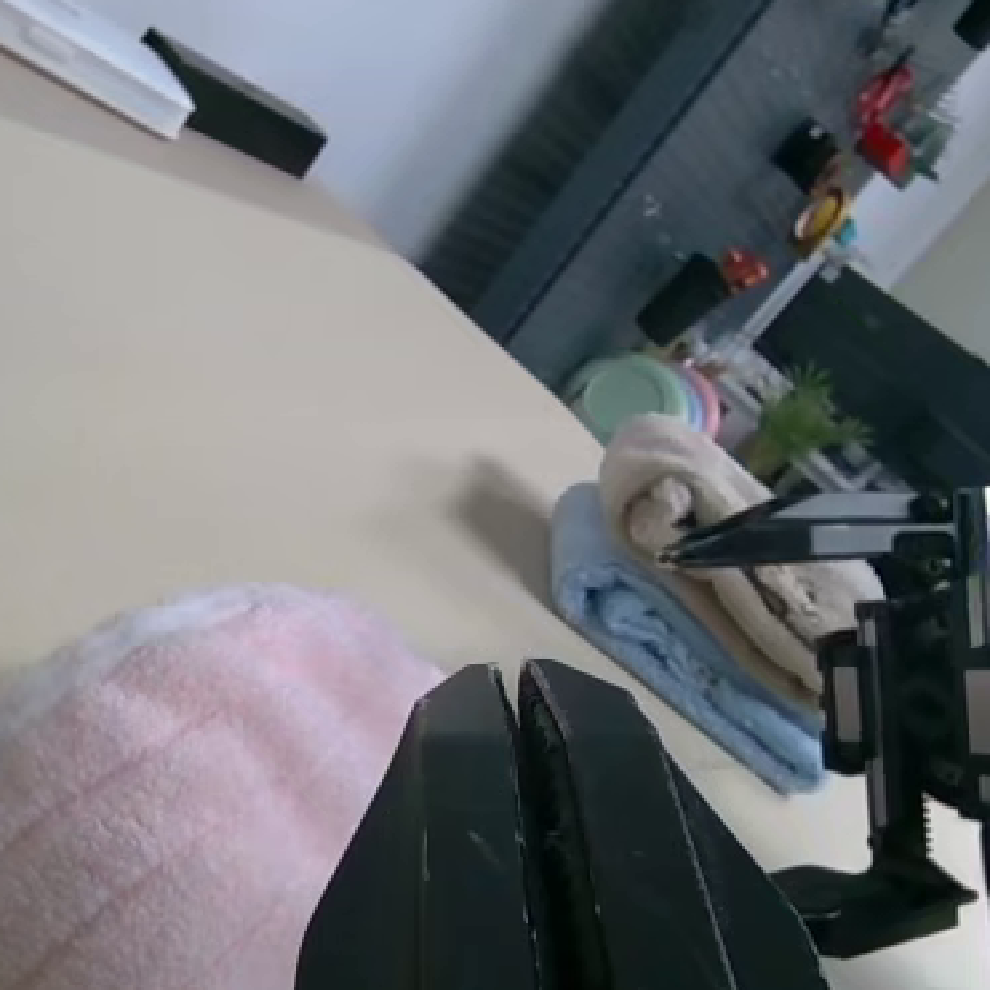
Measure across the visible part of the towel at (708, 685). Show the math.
Physical span ~ 16.7 cm
Edge pixels: (553, 524), (808, 789)
Span in the image = sqrt((808 - 553)**2 + (789 - 524)**2) = 368 px
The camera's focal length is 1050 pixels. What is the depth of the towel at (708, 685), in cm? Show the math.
Depth = focal length * physical span / span in the image = 1050 * 16.7 / 368 = 47.6 cm
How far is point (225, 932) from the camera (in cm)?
12.5
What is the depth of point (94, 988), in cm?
11.7
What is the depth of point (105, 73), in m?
0.603
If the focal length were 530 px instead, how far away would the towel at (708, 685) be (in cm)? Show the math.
Depth = focal length * physical span / span in the image = 530 * 16.7 / 368 = 24.1 cm
